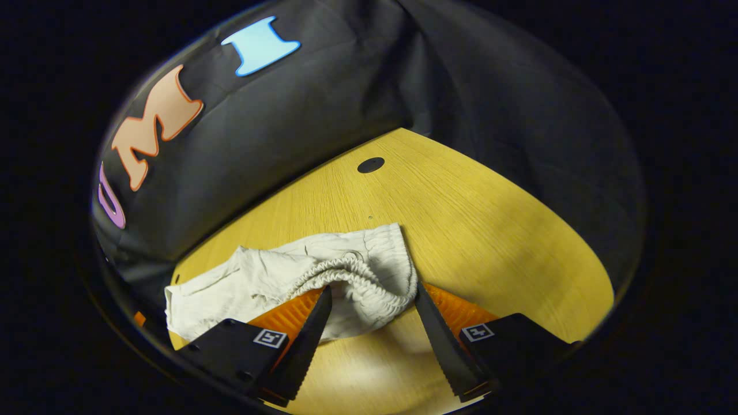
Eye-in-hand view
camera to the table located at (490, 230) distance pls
roughly 151 millimetres
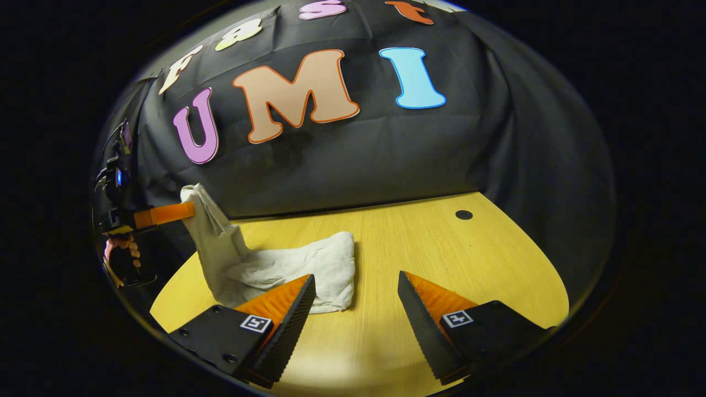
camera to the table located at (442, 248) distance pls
roughly 344 millimetres
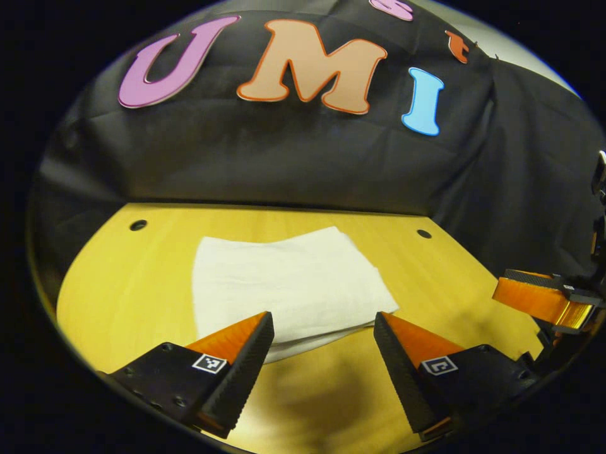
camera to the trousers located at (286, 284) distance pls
roughly 279 millimetres
